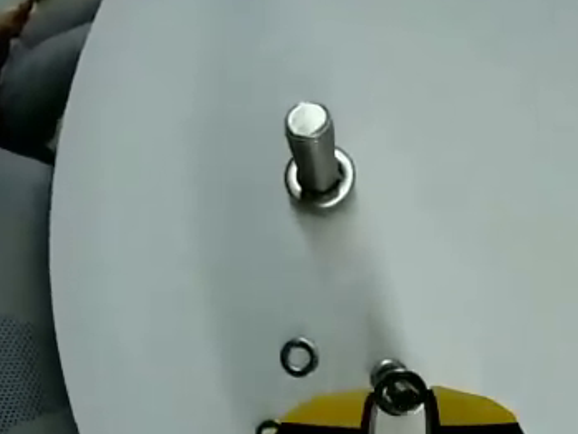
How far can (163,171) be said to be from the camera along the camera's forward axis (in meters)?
0.212

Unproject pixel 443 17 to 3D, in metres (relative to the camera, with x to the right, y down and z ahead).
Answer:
(0.107, -0.158, 0.220)

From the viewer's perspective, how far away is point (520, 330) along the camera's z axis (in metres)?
0.143

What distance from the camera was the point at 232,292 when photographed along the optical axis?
0.586 feet

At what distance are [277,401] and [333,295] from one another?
0.201 feet

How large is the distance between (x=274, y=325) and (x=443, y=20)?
0.242m

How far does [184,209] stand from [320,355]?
111 mm

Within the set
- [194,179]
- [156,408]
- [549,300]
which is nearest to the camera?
[549,300]

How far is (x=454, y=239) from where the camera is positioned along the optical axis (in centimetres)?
16.6

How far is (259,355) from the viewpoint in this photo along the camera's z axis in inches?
6.53

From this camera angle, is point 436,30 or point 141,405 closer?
point 141,405

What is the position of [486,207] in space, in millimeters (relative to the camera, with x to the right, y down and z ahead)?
(105, -6, 168)

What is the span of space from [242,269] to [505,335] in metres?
0.141

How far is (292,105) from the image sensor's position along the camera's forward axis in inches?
8.29

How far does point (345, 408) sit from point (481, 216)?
0.131m

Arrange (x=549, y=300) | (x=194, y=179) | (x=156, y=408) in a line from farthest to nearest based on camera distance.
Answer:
(x=194, y=179) → (x=156, y=408) → (x=549, y=300)

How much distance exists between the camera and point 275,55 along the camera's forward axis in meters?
0.228

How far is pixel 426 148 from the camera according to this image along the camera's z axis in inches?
7.29

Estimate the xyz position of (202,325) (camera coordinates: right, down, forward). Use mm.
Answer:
(-48, 55, 176)

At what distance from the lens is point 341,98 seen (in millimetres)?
206

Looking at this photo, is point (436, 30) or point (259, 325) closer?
point (259, 325)

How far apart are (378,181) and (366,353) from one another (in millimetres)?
90

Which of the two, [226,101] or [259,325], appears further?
[226,101]
